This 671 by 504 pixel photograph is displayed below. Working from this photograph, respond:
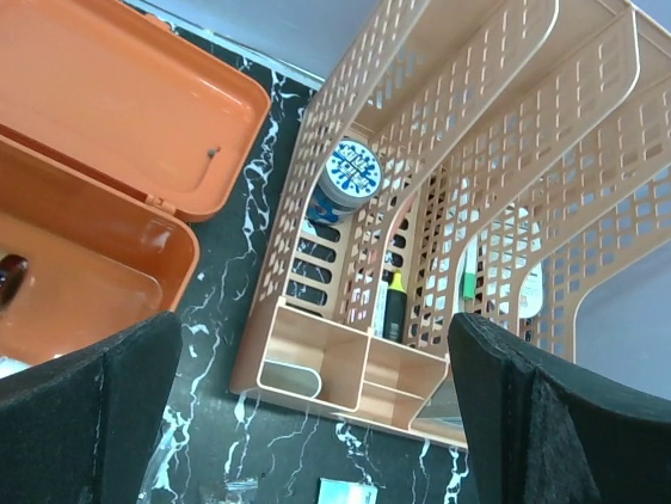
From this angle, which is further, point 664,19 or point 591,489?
point 664,19

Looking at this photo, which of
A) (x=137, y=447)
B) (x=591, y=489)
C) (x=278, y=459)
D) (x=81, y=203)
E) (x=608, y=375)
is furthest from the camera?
(x=608, y=375)

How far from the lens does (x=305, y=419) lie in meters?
0.429

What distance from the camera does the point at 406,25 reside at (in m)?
0.315

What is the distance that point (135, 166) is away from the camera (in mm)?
332

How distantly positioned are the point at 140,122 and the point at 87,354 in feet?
0.965

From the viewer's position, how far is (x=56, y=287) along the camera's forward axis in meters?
0.373

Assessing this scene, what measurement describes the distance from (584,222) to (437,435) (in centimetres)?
24.2

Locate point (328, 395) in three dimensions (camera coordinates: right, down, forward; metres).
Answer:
(-0.006, 0.127, 0.410)

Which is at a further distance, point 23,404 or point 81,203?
point 81,203

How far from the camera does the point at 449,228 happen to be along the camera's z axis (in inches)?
19.51

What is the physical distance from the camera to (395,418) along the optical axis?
44.6cm

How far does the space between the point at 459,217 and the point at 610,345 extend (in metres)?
0.248

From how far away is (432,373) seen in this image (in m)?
0.420

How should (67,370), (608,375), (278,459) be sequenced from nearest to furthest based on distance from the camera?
(67,370), (278,459), (608,375)

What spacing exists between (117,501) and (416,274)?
43.6 cm

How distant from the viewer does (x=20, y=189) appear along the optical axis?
32.7 centimetres

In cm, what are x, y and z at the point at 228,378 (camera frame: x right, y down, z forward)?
(-9.4, 11.1, 41.1)

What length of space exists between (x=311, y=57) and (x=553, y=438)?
20.81 inches

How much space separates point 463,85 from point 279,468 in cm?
36.2

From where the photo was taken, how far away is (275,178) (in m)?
0.495

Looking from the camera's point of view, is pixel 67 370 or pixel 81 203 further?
pixel 81 203

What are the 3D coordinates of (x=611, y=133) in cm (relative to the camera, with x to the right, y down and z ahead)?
(26.0, -11.2, 43.9)
